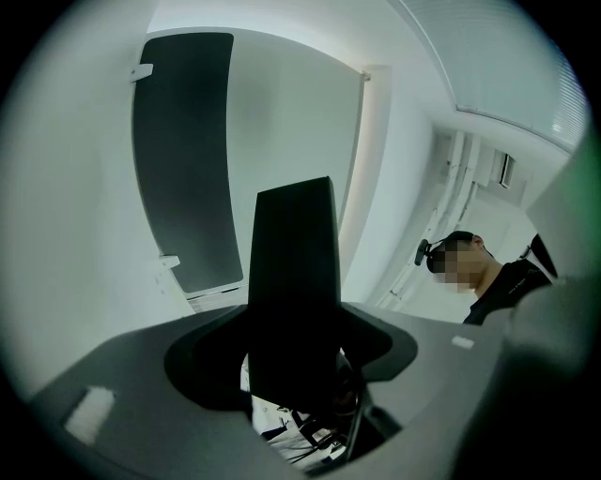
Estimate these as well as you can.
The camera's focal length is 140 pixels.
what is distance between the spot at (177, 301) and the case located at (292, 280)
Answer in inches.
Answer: I get 18.9 in.
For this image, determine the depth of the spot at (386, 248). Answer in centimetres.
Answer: Estimated at 128.4 cm.
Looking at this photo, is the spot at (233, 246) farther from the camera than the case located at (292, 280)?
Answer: yes
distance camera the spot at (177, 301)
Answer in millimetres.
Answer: The camera is 346 mm from the spot at (177, 301).
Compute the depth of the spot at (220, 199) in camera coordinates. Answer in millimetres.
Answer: The spot at (220, 199) sits about 360 mm away.
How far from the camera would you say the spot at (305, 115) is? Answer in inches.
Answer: About 18.1 in from the camera.
